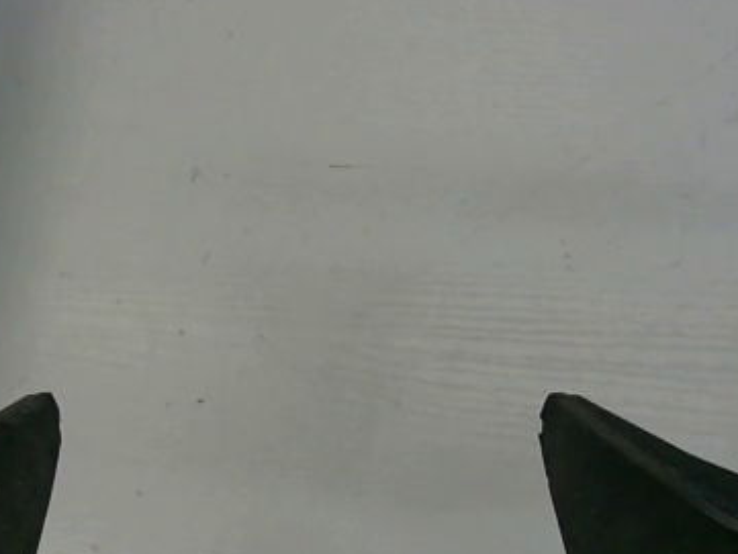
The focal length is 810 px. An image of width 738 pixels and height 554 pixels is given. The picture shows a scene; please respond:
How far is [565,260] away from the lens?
0.308 metres

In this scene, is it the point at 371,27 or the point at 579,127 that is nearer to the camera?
the point at 579,127

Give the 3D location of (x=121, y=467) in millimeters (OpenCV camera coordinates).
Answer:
(-99, 76, 313)

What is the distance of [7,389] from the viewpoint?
32.7 centimetres

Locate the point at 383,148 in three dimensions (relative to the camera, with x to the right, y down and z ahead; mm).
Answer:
(5, -52, 329)

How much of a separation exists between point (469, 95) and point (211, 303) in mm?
134

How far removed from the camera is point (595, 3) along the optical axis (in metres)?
0.331

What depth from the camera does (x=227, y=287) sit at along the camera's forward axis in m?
0.324

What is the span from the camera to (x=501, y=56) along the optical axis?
0.331 m

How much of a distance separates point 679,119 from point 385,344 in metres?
0.141

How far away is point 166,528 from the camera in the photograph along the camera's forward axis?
0.998 feet

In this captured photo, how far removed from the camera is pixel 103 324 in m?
0.328

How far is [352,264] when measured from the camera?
0.319 meters

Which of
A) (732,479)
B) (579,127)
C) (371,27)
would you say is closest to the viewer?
(732,479)

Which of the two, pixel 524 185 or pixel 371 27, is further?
pixel 371 27

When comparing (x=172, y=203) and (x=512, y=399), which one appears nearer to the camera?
(x=512, y=399)

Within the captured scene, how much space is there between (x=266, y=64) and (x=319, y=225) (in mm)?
78

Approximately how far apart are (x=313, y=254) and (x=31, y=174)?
0.136 m

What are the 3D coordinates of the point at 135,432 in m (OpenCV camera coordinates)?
(-0.094, 0.062, 0.315)

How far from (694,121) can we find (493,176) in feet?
0.252

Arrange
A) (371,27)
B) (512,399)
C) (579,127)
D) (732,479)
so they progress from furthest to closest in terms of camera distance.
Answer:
1. (371,27)
2. (579,127)
3. (512,399)
4. (732,479)

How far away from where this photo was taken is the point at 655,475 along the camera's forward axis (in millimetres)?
103

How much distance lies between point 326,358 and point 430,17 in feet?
0.488
